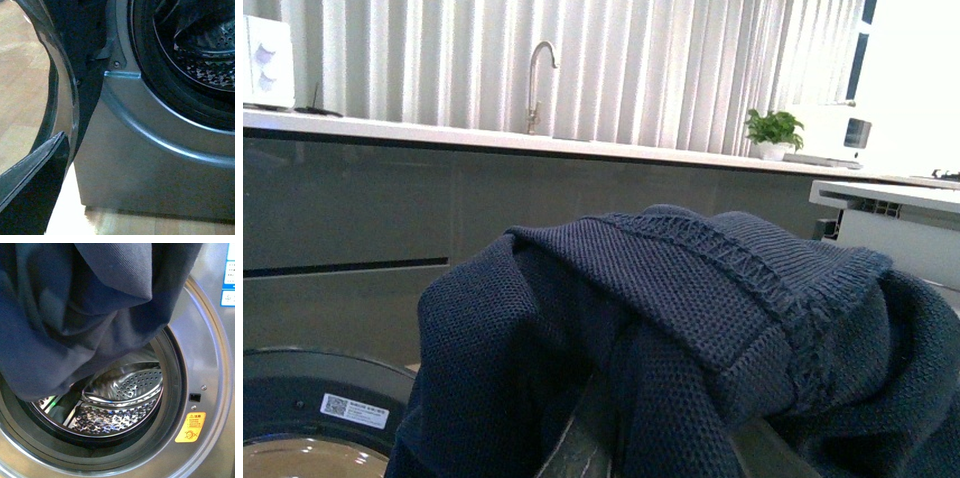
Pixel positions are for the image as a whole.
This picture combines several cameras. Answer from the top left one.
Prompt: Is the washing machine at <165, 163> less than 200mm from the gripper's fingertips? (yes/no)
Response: No

